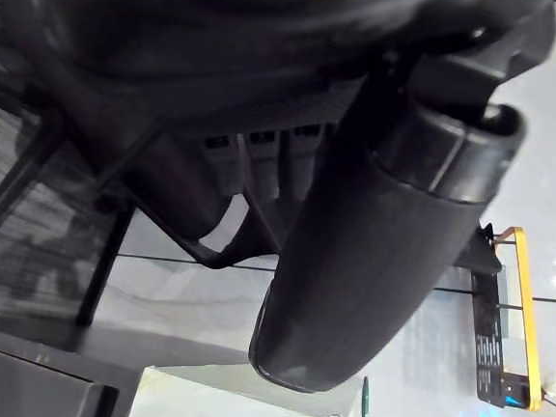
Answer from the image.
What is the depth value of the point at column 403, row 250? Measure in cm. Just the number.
4.8

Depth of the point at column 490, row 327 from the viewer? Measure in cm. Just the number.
49.9

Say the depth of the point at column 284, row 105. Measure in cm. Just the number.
7.1

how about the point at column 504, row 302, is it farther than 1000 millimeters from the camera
no

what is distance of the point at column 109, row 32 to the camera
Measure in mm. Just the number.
51

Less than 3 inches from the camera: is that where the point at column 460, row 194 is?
yes

